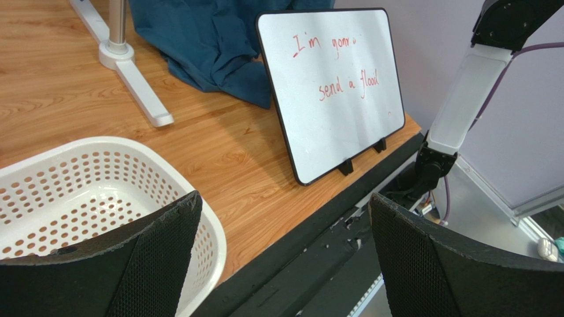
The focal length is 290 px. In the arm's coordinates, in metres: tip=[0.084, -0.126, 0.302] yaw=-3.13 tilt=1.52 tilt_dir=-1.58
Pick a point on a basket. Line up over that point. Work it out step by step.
Basket: pixel (98, 182)
Spot straight below the gripper: (213, 287)
Offset right in the picture ≈ -0.167 m
Offset up in the picture ≈ 0.134 m
Picture right, in the arm's axes = (cos(yaw), sin(yaw)) = (cos(-3.13), sin(-3.13)) = (-1.000, -0.012)
Picture up, in the arm's axes = (-sin(yaw), cos(yaw)) = (0.012, -1.000)
Move = offset right × picture right + offset up × picture up = -0.167 × (-1.000, -0.012) + 0.134 × (0.012, -1.000) = (0.169, -0.132) m
New position = tip + move = (0.084, -0.126) + (0.169, -0.132) = (0.253, -0.258) m
Length of the move = √(0.169² + (-0.132)²) = 0.214 m
Lined up before moving (within 0.02 m)? 0.214 ≥ 0.02, so no
